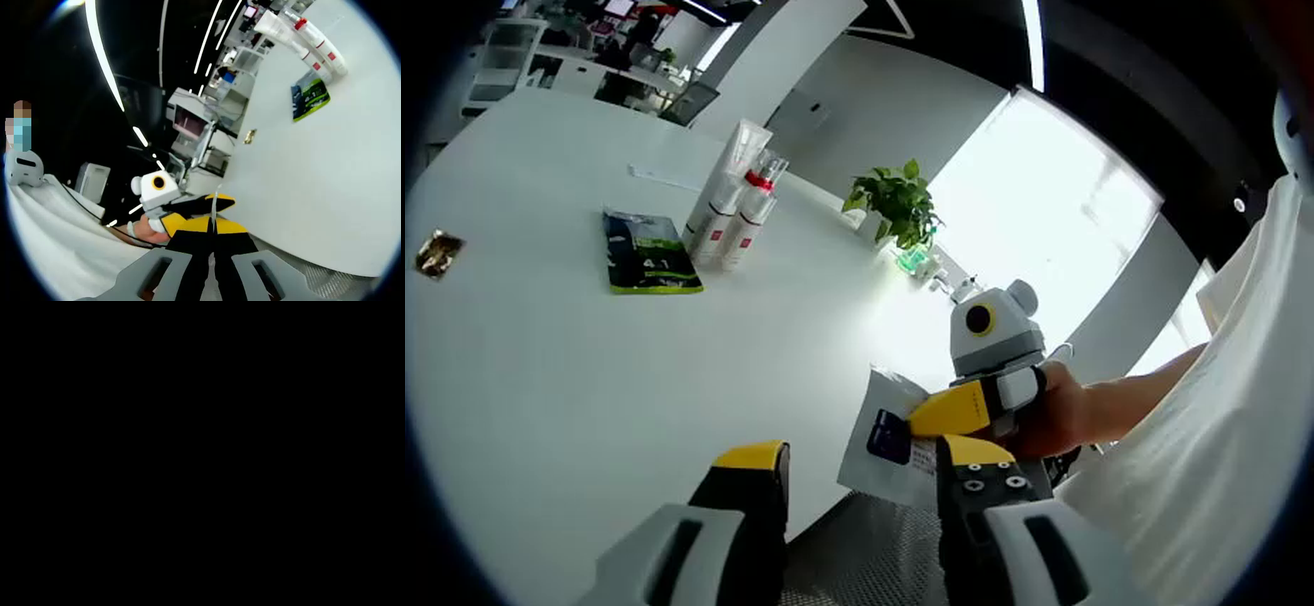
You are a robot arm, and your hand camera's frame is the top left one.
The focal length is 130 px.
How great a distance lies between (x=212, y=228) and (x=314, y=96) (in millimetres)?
307

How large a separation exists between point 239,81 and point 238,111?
107.9 cm

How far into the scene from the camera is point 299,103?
248mm

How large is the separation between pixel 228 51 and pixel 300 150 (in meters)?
5.42

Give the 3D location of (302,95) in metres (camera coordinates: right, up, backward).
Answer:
(0.228, 0.149, -0.239)

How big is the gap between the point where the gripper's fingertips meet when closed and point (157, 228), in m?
0.10

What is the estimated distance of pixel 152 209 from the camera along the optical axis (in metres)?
0.20

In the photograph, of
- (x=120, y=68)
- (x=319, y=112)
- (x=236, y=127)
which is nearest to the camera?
(x=319, y=112)

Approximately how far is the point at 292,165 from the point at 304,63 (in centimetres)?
34.1

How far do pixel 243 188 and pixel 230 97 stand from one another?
340.0cm

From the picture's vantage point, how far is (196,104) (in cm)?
425.0

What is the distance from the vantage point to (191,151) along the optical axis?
508.4 centimetres

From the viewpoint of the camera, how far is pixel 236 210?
0.35 metres

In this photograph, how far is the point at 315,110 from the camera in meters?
0.19

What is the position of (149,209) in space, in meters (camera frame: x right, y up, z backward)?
(-0.103, -0.091, -0.202)

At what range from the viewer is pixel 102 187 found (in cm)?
229.8

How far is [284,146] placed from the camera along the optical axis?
264 mm

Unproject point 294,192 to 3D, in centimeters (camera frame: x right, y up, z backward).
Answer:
(14.5, -6.0, -18.4)

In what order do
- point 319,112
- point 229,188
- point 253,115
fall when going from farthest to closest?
point 253,115 → point 229,188 → point 319,112

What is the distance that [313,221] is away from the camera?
12.1 cm

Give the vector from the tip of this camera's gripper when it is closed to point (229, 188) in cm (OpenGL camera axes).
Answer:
(6.3, -6.0, -33.3)

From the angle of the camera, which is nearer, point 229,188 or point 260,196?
point 260,196

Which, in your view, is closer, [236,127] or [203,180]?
[203,180]

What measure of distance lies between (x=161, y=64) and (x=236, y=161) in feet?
11.03

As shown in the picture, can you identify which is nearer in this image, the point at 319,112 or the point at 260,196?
the point at 319,112

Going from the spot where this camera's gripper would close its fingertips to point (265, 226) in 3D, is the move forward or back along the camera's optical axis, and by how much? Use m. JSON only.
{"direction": "forward", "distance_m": 0.082}

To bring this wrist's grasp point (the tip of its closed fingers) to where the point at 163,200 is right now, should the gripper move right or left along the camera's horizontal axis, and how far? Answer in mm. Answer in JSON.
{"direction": "left", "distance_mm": 92}
